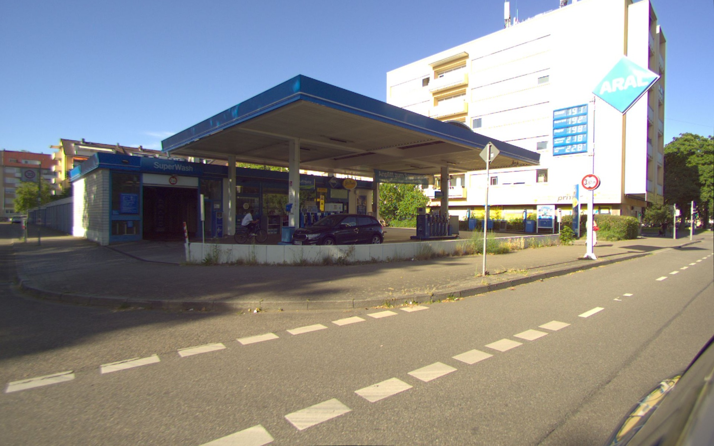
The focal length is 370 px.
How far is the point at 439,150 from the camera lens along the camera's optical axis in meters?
19.4

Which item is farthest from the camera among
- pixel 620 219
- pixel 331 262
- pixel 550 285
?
pixel 620 219

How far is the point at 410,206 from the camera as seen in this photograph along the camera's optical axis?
131 ft

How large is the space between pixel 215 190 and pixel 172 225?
8897 mm

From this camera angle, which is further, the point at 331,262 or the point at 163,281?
the point at 331,262

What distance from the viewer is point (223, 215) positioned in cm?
2107

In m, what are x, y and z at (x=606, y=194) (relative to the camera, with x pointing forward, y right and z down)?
(31.00, 21.33, -1.92)

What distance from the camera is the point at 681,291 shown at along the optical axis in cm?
784

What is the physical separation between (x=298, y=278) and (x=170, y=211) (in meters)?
23.8

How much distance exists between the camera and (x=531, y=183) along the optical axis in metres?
35.5

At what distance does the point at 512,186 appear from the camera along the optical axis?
1446 inches

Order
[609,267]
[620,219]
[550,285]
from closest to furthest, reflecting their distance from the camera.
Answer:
[550,285]
[609,267]
[620,219]

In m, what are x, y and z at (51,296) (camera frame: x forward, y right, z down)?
(6.94, -5.65, 1.40)

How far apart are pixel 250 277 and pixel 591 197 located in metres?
33.1

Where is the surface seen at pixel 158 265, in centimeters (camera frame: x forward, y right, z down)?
(1057, -555, 128)

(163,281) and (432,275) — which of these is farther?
(432,275)

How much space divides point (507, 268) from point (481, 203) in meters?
31.6

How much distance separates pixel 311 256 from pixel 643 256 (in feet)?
48.4

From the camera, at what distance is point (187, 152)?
20685 mm

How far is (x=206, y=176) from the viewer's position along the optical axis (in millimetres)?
20364

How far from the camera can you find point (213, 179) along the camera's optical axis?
21.9 meters

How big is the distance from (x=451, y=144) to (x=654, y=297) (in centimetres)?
1279
